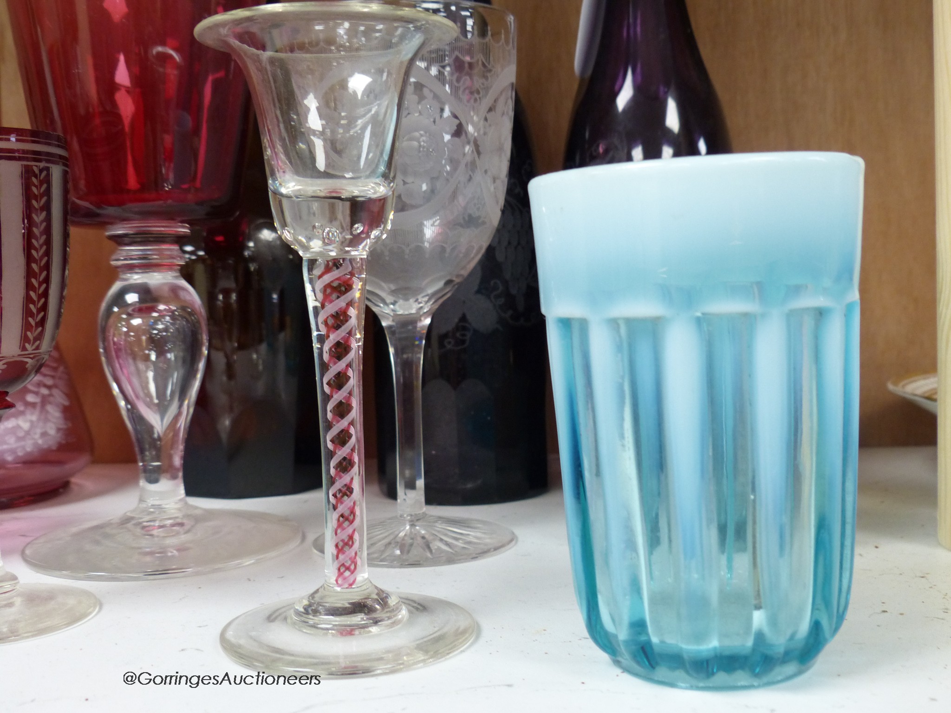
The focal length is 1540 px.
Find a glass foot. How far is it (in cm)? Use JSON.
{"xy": [162, 545], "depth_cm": 43.9}
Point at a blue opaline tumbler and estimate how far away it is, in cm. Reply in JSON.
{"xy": [708, 404], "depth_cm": 30.6}
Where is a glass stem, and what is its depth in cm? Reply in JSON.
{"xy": [341, 411], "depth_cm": 34.9}
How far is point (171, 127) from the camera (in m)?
0.446
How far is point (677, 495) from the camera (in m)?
0.308
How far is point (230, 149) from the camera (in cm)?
46.3
